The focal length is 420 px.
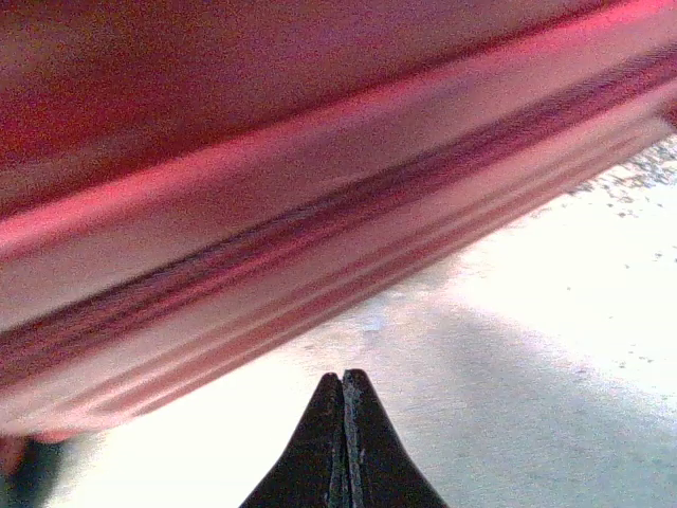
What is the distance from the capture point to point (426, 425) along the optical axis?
17.8 centimetres

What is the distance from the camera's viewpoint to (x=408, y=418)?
179 mm

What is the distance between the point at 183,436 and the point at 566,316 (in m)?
0.184

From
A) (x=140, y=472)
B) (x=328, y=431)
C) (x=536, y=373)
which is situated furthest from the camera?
(x=536, y=373)

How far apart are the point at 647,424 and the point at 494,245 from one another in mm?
104

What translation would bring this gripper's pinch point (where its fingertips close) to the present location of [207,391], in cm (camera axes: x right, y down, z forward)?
(-5.8, 2.8, 8.3)

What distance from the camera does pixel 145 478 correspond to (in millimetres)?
164

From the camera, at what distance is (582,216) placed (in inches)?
8.89

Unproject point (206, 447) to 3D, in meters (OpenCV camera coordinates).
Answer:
(-0.054, 0.080, 0.169)

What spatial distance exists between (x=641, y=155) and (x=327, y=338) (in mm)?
217

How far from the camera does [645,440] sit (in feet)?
0.595

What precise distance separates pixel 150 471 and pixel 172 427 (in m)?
0.018

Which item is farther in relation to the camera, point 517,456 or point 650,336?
point 650,336

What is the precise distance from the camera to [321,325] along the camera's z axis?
193mm

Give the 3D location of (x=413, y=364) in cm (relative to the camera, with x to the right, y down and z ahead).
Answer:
(3.4, 5.1, 18.8)

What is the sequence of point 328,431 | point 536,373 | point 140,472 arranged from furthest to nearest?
point 536,373 → point 140,472 → point 328,431

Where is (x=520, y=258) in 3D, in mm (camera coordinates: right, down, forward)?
(94, 4, 213)

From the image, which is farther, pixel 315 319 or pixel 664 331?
pixel 664 331

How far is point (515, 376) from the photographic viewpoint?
0.620ft

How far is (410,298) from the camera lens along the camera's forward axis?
0.658 ft

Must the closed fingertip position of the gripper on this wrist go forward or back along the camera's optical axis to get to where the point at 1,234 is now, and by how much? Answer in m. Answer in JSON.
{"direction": "back", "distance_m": 0.023}

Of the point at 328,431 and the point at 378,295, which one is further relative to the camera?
the point at 378,295

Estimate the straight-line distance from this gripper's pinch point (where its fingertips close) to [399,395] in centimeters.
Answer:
9.6

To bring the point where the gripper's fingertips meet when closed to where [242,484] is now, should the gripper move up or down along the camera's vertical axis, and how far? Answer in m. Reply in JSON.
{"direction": "down", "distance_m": 0.061}

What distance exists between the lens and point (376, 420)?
0.069 m

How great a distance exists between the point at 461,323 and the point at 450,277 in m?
0.023

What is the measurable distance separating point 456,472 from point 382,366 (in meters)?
0.052
